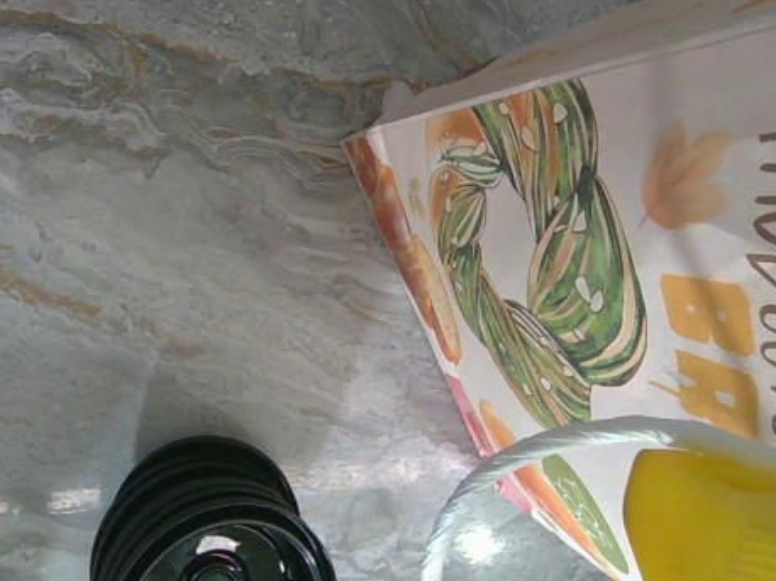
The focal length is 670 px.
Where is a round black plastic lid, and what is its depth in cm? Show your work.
Pixel: (205, 554)
Edges: (95, 542), (319, 542)
Size in the image = 319 - 95 = 224 px
Physical size ≈ 9.4 cm
Distance = focal length * physical size / size in the image = 670 * 9.4 / 224 = 28.1 cm
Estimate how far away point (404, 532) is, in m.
0.355
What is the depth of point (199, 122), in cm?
32.4
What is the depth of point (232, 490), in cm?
26.1
